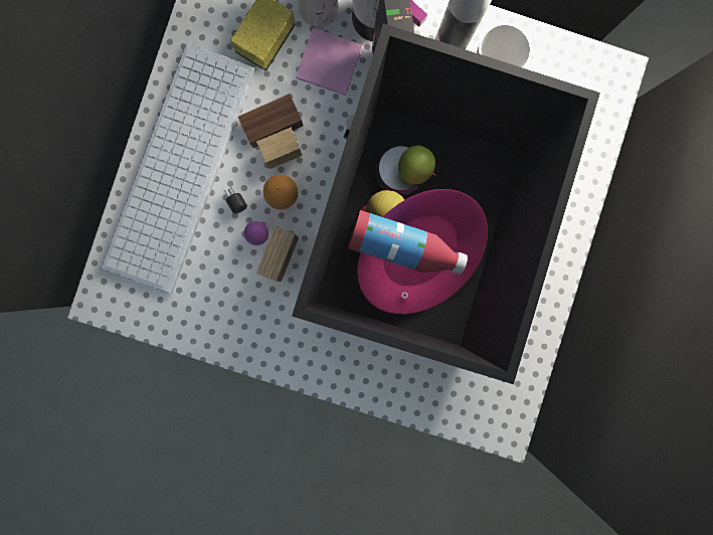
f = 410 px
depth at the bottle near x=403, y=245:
561 millimeters
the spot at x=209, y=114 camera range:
739 millimeters
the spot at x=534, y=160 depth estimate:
675 millimeters
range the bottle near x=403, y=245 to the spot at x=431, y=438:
1062 millimeters
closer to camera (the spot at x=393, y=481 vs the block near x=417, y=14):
the block near x=417, y=14
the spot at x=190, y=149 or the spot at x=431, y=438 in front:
the spot at x=190, y=149
